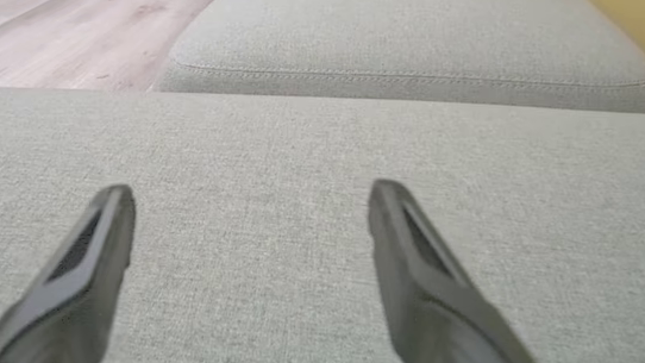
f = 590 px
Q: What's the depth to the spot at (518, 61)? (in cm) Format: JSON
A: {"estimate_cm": 62.4}
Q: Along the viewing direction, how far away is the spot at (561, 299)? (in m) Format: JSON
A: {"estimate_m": 0.260}
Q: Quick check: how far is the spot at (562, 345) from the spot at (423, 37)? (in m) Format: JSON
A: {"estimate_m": 0.469}
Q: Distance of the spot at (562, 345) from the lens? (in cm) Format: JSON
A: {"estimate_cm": 23.9}
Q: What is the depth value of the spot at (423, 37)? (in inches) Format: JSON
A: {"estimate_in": 25.7}
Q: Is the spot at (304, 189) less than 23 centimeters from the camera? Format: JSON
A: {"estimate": false}
